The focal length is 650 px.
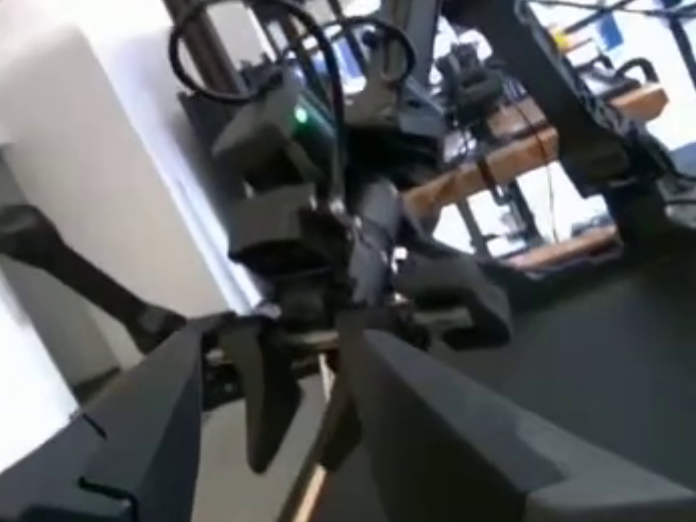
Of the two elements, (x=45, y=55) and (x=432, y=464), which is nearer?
(x=432, y=464)

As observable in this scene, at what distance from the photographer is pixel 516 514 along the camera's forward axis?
6.4cm

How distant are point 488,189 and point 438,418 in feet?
5.79

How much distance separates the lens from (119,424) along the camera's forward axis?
0.07 metres

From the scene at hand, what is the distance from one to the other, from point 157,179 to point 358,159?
3.89 metres

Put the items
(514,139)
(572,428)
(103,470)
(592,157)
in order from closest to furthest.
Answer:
(103,470)
(572,428)
(592,157)
(514,139)

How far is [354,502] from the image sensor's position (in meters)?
0.59

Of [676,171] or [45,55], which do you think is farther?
[45,55]

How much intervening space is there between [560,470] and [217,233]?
4417mm

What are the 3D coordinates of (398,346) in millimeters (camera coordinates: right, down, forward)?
(7, 13, 102)

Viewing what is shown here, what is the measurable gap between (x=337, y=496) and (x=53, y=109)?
4.20 m

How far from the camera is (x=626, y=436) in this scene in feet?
1.71

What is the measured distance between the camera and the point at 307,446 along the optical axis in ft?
2.37

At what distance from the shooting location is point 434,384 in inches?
3.40

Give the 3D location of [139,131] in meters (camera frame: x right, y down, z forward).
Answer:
(-1.343, -0.837, 4.052)

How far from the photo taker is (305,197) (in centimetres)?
33.9

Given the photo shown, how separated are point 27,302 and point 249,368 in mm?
4217

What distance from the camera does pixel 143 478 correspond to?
60 millimetres

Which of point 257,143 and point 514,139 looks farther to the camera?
point 514,139

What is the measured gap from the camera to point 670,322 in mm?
652

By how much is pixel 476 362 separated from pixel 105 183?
390.1 centimetres

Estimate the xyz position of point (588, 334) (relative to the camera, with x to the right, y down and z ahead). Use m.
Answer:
(0.233, 0.072, 0.696)

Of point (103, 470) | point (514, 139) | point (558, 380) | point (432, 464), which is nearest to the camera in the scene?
point (103, 470)
